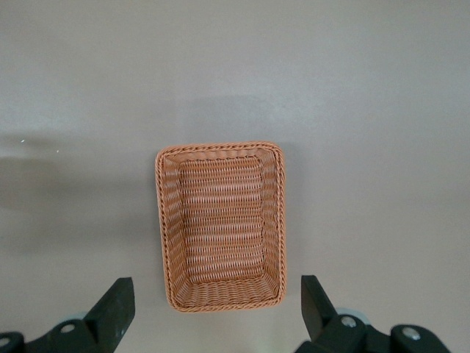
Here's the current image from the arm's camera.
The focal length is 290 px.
Q: the basket near (220,224) how wide
A: Best guess: 24.2 cm.
